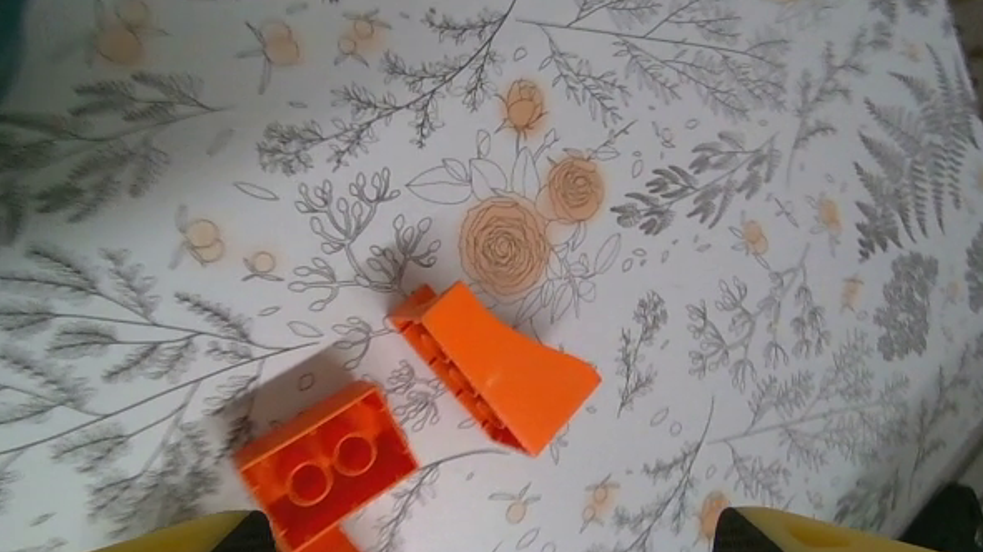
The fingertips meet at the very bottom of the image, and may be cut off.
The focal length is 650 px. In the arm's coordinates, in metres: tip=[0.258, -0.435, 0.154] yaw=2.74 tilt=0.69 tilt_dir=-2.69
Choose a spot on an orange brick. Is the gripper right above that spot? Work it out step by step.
Orange brick: pixel (326, 464)
Spot straight below the gripper: (310, 433)
Gap right in the image ≈ 0.005 m
Gap up in the image ≈ -0.010 m
Image right, in the arm's axes = (cos(yaw), sin(yaw)) = (cos(2.74), sin(2.74)) = (-0.920, 0.391)
Image up, in the arm's axes = (-sin(yaw), cos(yaw)) = (-0.391, -0.920)
Move = gap right × image right + gap up × image up = 0.005 × (-0.920, 0.391) + (-0.010) × (-0.391, -0.920) = (-0.001, 0.011) m
Goal = tip + move = (0.258, -0.435) + (-0.001, 0.011) = (0.257, -0.424) m
Length of the move = √((-0.001)² + 0.011²) = 0.011 m
Lined up (within 0.02 m)? 0.011 < 0.02, so yes
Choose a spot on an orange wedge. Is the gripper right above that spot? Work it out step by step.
Orange wedge: pixel (499, 368)
Spot straight below the gripper: (310, 433)
Gap right in the image ≈ 0.059 m
Gap up in the image ≈ 0.017 m
Image right, in the arm's axes = (cos(yaw), sin(yaw)) = (cos(2.74), sin(2.74)) = (-0.920, 0.391)
Image up, in the arm's axes = (-sin(yaw), cos(yaw)) = (-0.391, -0.920)
Move = gap right × image right + gap up × image up = 0.059 × (-0.920, 0.391) + 0.017 × (-0.391, -0.920) = (-0.061, 0.007) m
Goal = tip + move = (0.258, -0.435) + (-0.061, 0.007) = (0.197, -0.428) m
Length of the move = √((-0.061)² + 0.007²) = 0.061 m
Lined up (within 0.02 m)? 0.061 ≥ 0.02, so no
